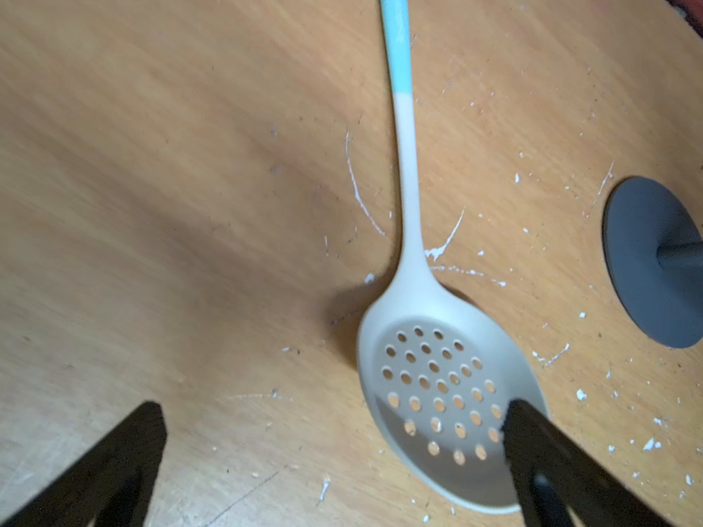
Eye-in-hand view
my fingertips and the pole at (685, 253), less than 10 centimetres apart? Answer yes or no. no
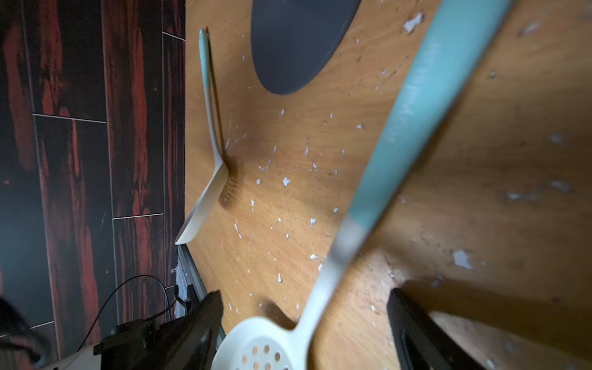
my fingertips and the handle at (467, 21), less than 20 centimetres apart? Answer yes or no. yes
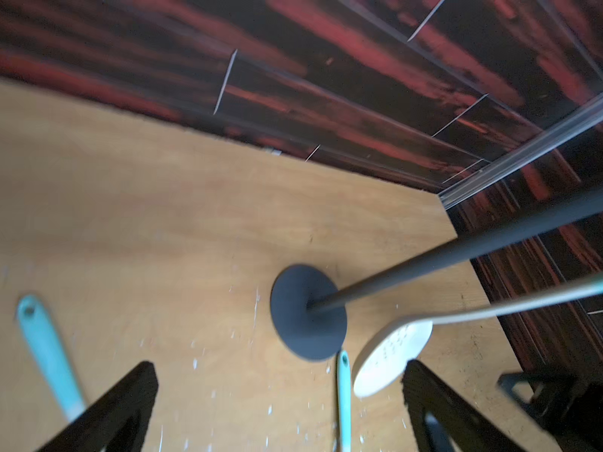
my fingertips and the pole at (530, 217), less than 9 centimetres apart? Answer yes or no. no
